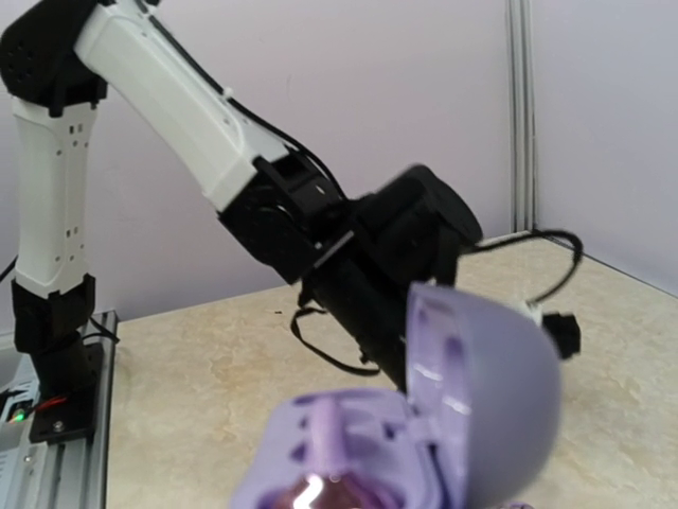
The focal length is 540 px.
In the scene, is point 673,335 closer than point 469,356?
No

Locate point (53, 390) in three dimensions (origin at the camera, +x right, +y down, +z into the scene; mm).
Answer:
(-315, 153, 557)

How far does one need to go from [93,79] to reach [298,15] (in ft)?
1.346

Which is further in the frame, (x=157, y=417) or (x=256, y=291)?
(x=256, y=291)

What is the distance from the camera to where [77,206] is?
487 millimetres

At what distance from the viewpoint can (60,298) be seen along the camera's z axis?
0.513 meters

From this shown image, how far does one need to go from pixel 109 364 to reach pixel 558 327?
0.533 meters

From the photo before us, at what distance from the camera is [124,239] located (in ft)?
2.560

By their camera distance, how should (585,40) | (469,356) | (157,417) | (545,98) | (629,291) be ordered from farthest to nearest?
(545,98), (585,40), (629,291), (157,417), (469,356)

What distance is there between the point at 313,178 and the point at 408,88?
515 mm

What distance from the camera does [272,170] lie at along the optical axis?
0.371 m

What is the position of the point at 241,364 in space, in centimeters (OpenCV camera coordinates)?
(-10.8, 12.8, 62.0)

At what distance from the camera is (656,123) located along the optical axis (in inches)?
26.12

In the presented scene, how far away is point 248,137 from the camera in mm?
373

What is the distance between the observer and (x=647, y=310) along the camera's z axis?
2.049 feet

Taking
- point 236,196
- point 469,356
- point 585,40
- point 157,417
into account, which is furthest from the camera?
point 585,40

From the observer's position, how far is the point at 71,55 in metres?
0.383

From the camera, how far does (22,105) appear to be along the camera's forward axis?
412 mm

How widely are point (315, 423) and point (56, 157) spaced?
0.440 m

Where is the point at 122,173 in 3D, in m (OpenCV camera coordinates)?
(-0.307, -0.118, 0.751)

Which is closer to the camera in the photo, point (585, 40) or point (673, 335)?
point (673, 335)

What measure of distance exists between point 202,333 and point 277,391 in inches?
7.40

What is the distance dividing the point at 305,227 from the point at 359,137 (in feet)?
1.683
